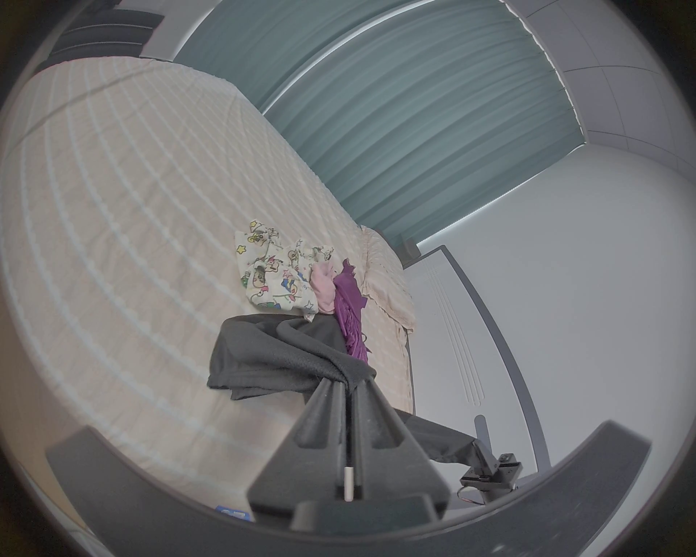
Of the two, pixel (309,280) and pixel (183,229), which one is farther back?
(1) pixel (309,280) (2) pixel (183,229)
1

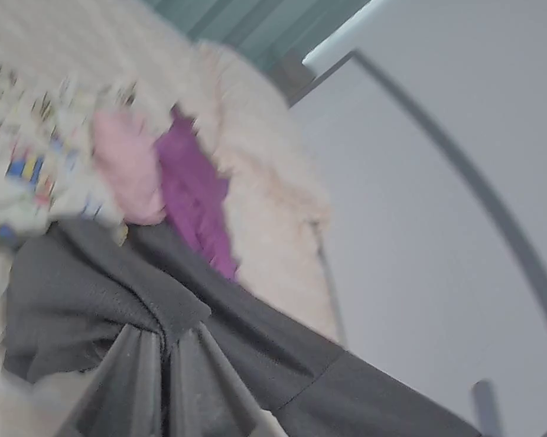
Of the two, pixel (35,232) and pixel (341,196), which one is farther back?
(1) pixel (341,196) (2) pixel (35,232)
1

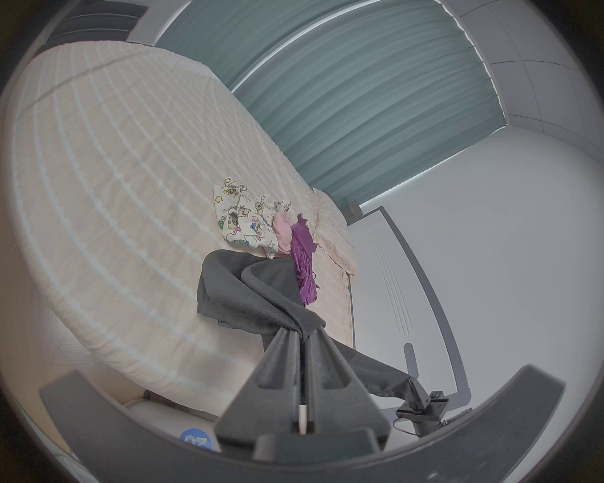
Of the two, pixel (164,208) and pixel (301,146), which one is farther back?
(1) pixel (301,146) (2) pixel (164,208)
1

